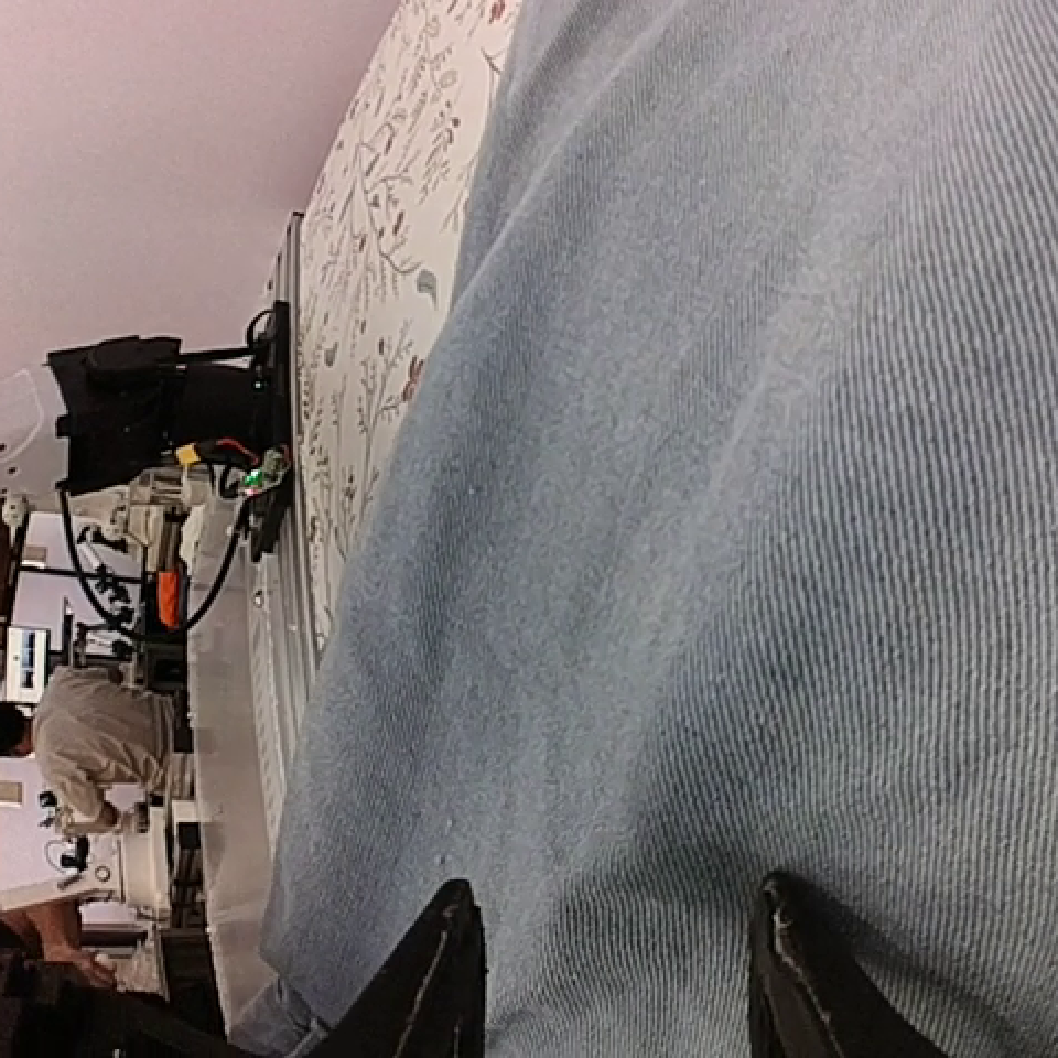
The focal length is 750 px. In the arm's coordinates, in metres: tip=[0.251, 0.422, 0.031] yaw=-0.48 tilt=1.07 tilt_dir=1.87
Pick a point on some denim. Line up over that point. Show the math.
Denim: pixel (889, 441)
Going straight down, the gripper lands at: (680, 894)
Gap right in the picture: about 0.042 m
Gap up in the picture: about 0.056 m
Picture right, in the arm's axes = (cos(yaw), sin(yaw)) = (cos(-0.48), sin(-0.48)) = (0.887, -0.462)
Picture up, in the arm's axes = (-sin(yaw), cos(yaw)) = (0.462, 0.887)
Move = gap right * picture right + gap up * picture up = 0.042 * (0.887, -0.462) + 0.056 * (0.462, 0.887) = (0.063, 0.030) m
Goal = tip + move = (0.251, 0.422) + (0.063, 0.030) = (0.314, 0.452) m
Distance to move = sqrt(0.063^2 + 0.030^2) = 0.070 m
Already lined up (within 0.02 m)? 0.070 >= 0.02, so no
